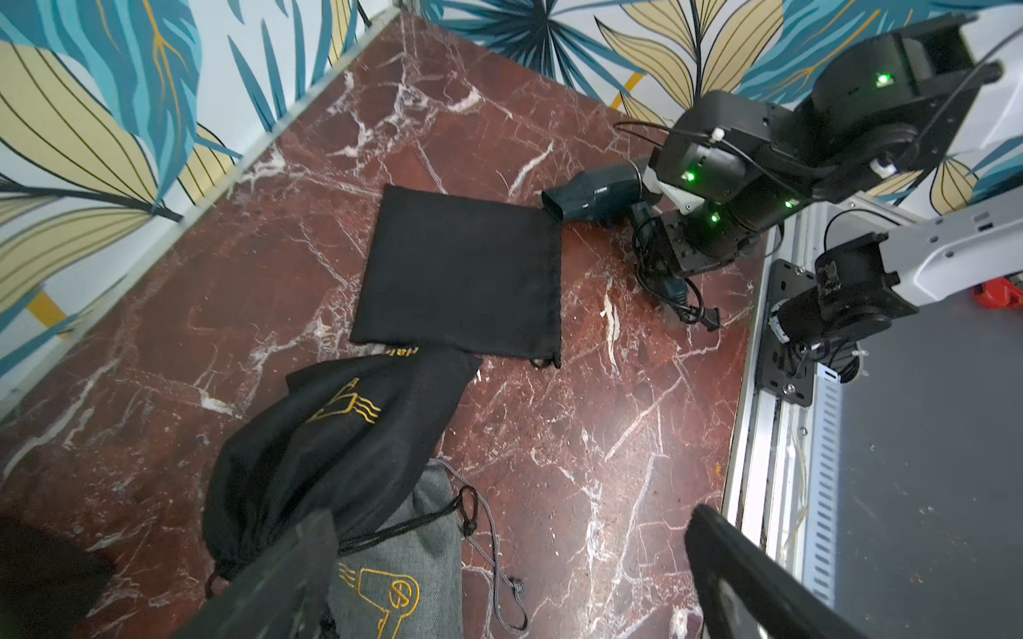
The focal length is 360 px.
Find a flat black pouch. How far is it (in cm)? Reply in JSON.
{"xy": [459, 277], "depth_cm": 46.2}
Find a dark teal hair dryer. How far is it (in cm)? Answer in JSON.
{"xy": [595, 193], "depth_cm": 47.2}
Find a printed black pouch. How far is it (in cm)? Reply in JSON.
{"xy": [333, 442], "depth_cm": 25.2}
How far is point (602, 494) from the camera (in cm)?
39.5
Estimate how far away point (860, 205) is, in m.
0.611
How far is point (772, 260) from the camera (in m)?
0.544
